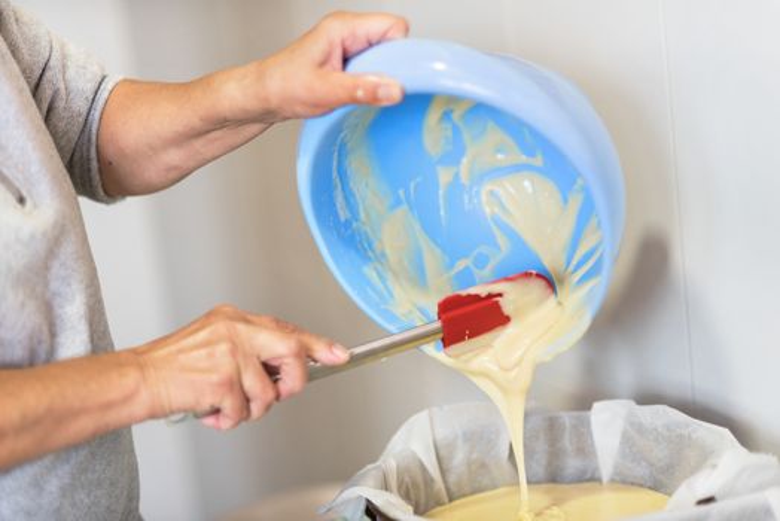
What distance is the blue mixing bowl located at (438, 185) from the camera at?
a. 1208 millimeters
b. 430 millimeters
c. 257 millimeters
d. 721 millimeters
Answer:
a.
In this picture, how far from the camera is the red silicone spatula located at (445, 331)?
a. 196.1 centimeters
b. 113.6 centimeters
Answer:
b.
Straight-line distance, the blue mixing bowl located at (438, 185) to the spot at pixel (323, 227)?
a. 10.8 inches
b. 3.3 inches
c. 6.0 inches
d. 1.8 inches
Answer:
b.
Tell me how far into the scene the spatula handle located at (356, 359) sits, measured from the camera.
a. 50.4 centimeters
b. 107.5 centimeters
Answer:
b.
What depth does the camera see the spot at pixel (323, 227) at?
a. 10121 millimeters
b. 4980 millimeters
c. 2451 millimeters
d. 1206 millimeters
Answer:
d.
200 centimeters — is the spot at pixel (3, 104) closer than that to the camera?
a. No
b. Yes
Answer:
b.
